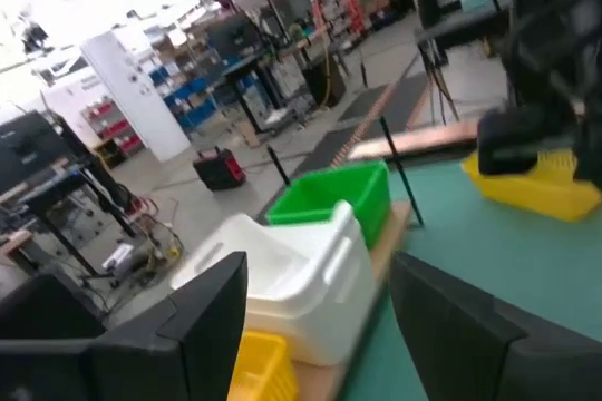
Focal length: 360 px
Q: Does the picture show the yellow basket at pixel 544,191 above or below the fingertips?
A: Above
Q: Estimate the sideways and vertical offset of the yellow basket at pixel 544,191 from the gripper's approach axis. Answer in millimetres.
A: Right: 297 millimetres and down: 76 millimetres
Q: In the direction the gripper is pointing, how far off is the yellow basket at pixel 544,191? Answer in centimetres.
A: 31.1 centimetres
